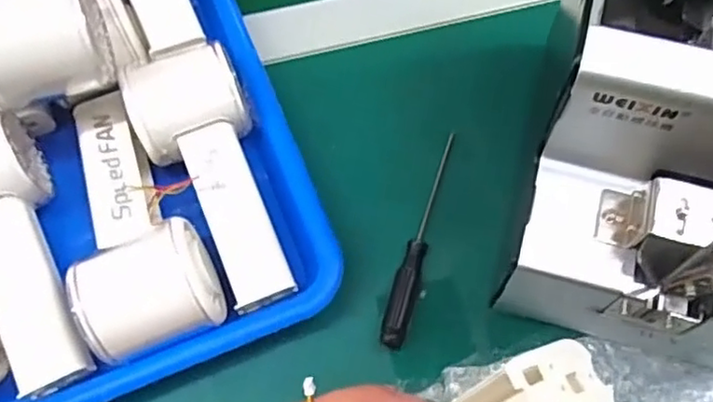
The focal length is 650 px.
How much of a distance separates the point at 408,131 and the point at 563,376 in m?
0.23

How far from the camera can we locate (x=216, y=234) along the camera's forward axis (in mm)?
341

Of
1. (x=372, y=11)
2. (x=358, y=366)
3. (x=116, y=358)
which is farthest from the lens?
(x=372, y=11)

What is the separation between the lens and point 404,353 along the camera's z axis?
352 mm

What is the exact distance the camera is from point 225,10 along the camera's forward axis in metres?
0.41

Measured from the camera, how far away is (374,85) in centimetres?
41.1

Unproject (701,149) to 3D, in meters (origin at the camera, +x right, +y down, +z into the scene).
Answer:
(0.151, -0.022, 0.281)

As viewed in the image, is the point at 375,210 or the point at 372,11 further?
the point at 372,11

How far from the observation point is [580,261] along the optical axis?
0.919 feet

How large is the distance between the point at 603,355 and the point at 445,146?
0.485 ft

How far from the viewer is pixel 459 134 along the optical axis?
39.3cm

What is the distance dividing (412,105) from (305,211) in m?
0.10

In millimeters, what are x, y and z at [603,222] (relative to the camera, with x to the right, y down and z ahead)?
(109, 9, 284)

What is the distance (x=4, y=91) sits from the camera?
33.1cm

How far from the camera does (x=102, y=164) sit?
359 millimetres

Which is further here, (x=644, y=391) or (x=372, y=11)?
(x=372, y=11)

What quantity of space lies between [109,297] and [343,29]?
0.22 metres

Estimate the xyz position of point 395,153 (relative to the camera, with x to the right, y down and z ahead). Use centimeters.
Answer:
(2.4, -2.9, 39.4)

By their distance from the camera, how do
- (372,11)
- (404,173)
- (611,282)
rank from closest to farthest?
(611,282) < (404,173) < (372,11)

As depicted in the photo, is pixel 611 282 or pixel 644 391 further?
pixel 644 391

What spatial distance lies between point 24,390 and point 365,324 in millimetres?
171

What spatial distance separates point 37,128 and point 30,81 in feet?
0.18

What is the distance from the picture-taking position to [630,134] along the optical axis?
289 mm
